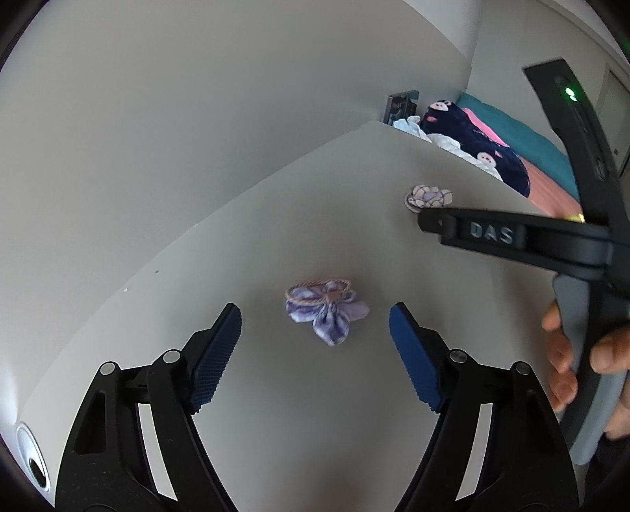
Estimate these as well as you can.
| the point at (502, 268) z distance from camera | 158 mm |
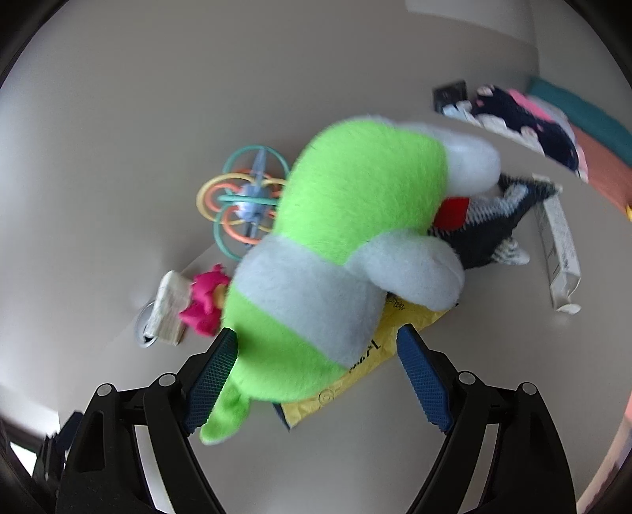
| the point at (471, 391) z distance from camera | 62 mm |
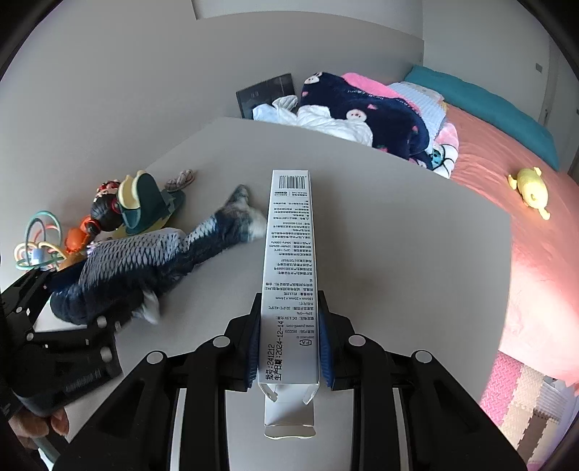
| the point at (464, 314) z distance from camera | 118 mm |
